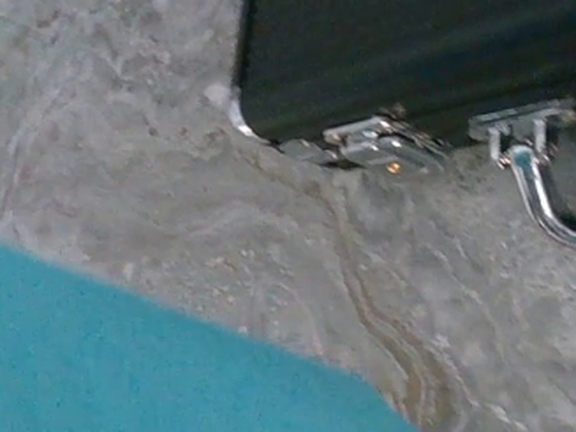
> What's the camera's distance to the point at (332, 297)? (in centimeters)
28.2 centimeters
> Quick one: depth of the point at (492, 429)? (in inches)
8.4 inches
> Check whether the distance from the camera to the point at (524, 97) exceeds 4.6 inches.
yes
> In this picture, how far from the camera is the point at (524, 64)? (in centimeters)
17.1 centimeters
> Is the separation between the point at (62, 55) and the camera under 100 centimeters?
yes
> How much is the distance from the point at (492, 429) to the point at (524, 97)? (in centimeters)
10.6 centimeters
